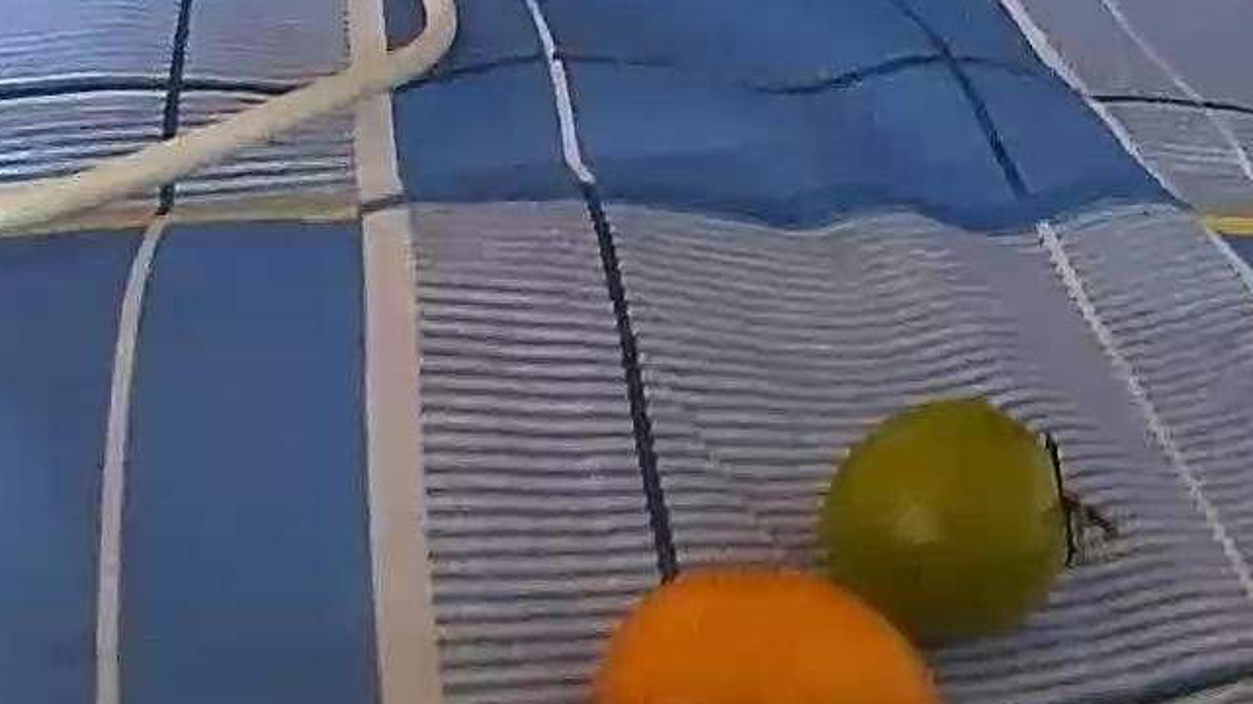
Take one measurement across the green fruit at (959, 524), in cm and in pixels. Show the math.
True size ~ 3.2 cm
Edges: (855, 448), (1046, 587)
Size in pixels = sqrt((1046 - 855)**2 + (587 - 448)**2) = 236 px
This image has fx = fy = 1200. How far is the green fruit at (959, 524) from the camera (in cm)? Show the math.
Distance = focal length * true size / size in pixels = 1200 * 3.2 / 236 = 16.3 cm
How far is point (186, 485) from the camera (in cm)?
15.3
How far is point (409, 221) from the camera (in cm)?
19.4
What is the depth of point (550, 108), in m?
0.23
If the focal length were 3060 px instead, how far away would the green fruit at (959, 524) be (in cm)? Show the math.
Distance = focal length * true size / size in pixels = 3060 * 3.2 / 236 = 41.5 cm
